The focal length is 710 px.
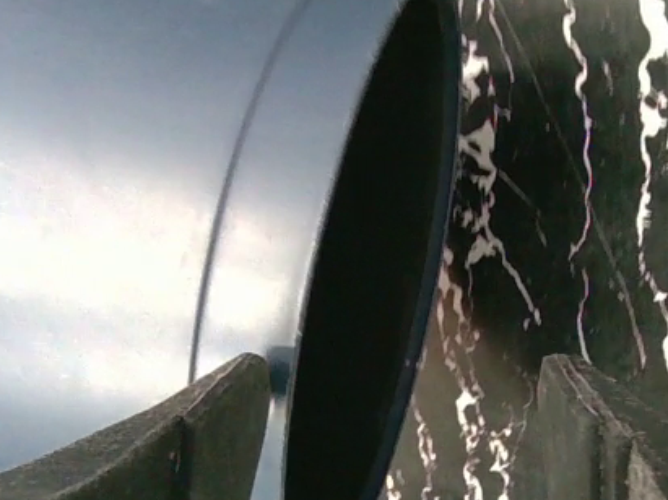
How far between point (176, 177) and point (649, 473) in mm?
109

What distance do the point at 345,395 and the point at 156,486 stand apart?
0.198 m

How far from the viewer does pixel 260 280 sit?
147 mm

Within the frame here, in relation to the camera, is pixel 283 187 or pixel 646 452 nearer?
pixel 646 452

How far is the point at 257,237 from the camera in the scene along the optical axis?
0.484 feet

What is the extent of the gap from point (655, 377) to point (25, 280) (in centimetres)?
23.0

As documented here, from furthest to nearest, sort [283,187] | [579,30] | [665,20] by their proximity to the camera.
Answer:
[579,30], [665,20], [283,187]

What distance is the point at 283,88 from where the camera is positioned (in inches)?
6.11

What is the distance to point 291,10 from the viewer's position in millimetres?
166

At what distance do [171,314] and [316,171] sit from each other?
41 mm

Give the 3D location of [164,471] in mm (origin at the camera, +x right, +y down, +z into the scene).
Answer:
(-21, 28, 93)

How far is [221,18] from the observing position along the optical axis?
0.537ft

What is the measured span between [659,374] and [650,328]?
19 millimetres

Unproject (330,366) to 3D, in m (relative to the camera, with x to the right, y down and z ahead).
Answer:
(-0.001, 0.047, 0.286)

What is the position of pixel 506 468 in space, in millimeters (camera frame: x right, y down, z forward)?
(89, 113, 350)

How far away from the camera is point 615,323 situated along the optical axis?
28.3 centimetres

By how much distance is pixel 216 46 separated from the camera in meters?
0.160

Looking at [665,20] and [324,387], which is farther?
[324,387]

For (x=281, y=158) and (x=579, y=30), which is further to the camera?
(x=579, y=30)

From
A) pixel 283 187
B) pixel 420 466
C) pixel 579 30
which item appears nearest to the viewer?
pixel 283 187

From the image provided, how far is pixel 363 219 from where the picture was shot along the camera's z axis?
0.288 m

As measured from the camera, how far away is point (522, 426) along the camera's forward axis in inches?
13.23
